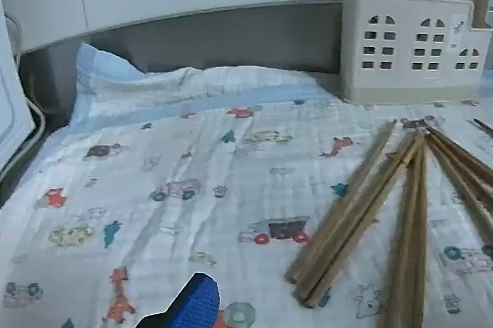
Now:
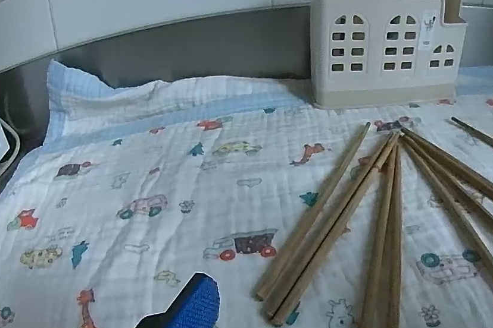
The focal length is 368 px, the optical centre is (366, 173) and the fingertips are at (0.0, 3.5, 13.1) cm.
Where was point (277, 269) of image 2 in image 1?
[309, 255]
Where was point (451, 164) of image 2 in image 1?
[473, 164]
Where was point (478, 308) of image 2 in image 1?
out of view
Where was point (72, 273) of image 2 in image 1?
[105, 252]
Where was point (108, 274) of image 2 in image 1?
[141, 254]
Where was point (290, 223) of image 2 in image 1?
[321, 211]
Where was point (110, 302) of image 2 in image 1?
[144, 281]
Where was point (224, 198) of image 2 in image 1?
[257, 185]
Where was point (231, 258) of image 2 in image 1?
[265, 242]
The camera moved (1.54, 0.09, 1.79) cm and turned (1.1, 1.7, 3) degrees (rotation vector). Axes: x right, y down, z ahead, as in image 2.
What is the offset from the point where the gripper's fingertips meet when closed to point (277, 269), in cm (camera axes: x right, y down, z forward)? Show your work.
In image 1: (309, 255)
Lens distortion: too large to triangulate
Depth: about 23.5 cm
Right of the camera: about -6.0 cm
Down from the camera: about 6.4 cm
From the fingertips = (right, down, depth) - fingertips = (-6.0, 6.4, 23.5) - (0.0, 3.5, 13.1) = (-6.0, 2.9, 10.4) cm
Would closing now pinch that exact spot? no
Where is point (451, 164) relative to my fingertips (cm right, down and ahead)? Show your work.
In image 1: (473, 164)
Lens distortion: too large to triangulate
Depth: about 33.8 cm
Right of the camera = (x - centre x) * depth / focal length = (451 - 366) * 33.8 / 368 = 7.8 cm
Down from the camera = (y - centre y) * depth / focal length = (164 - 173) * 33.8 / 368 = -0.8 cm
From the fingertips = (right, down, depth) - fingertips = (7.8, -0.8, 33.8) - (0.0, 3.5, 13.1) = (7.8, -4.3, 20.7) cm
Would closing now pinch that exact spot? no
